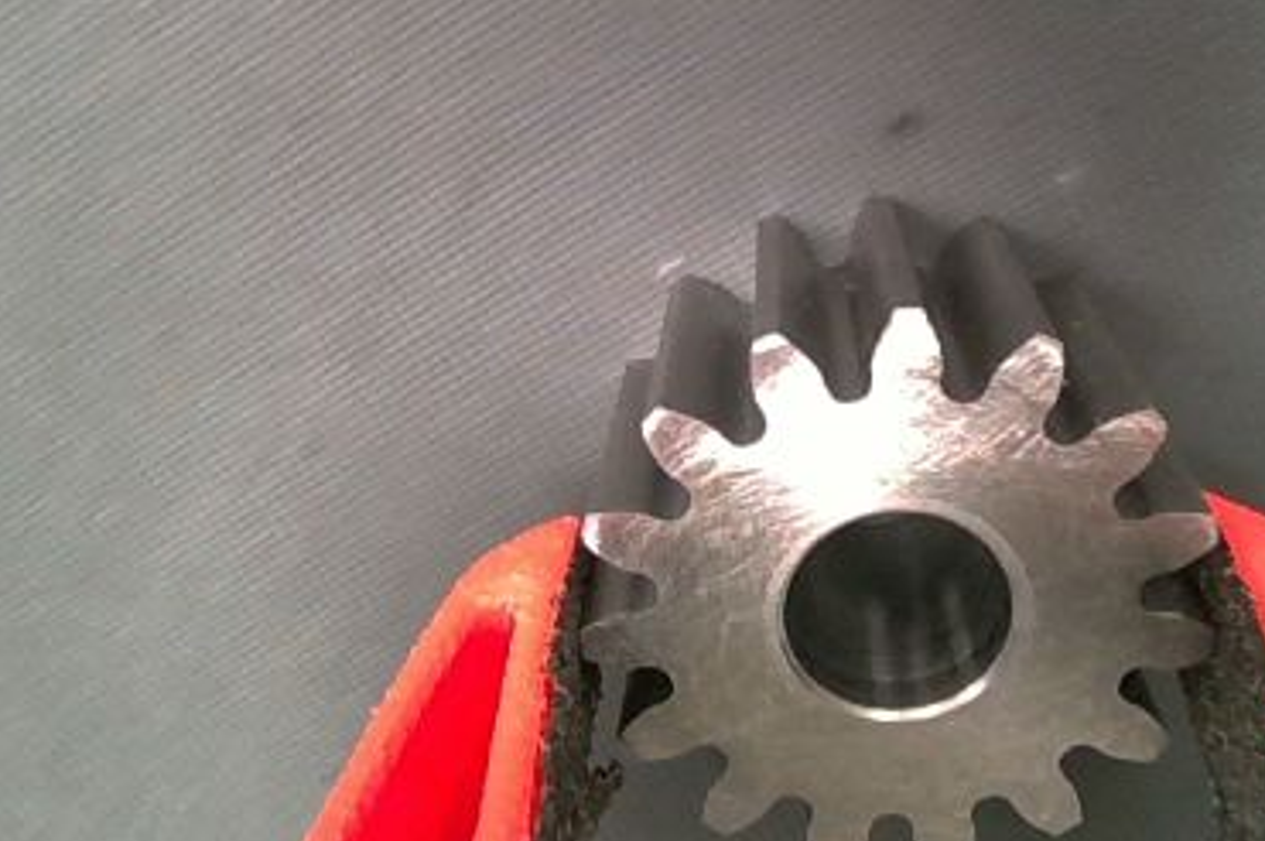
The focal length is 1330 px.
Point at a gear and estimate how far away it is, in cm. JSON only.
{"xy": [894, 613], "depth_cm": 9.0}
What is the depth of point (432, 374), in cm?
10.9
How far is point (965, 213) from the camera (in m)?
0.10
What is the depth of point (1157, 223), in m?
0.10
